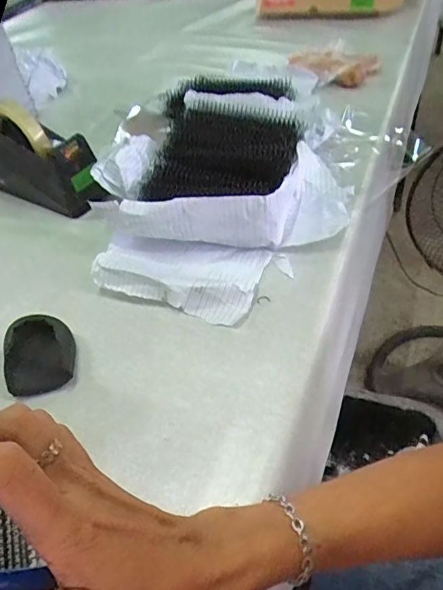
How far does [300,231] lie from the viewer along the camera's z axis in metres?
0.52

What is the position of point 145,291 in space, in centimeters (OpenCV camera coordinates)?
(-8.0, -0.4, 49.4)

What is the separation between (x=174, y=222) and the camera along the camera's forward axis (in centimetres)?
50.3

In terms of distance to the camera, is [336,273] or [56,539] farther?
[336,273]

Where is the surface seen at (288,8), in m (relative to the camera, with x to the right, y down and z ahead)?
(0.146, -0.629, 1.033)

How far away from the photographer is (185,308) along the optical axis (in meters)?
0.48

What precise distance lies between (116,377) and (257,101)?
41.4 centimetres

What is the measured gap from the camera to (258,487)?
0.36 m

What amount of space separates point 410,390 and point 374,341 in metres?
0.18

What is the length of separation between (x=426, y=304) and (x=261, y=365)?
1130mm

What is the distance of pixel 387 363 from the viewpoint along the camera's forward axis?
4.314ft

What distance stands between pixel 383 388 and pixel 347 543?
107.2cm

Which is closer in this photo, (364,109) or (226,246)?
(226,246)

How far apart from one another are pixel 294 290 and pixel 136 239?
0.629 ft

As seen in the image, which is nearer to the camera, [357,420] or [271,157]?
[271,157]

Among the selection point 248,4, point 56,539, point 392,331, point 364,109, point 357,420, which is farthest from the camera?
point 392,331

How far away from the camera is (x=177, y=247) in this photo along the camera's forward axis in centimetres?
53.9

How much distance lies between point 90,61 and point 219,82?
91.5 cm

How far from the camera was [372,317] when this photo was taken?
1418 millimetres

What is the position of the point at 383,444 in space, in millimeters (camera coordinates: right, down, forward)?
(305, 283, 890)

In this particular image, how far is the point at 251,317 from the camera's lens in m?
0.47

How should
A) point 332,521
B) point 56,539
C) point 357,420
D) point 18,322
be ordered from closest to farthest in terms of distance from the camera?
point 56,539 → point 332,521 → point 18,322 → point 357,420

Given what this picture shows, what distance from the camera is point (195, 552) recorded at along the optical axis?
230 millimetres
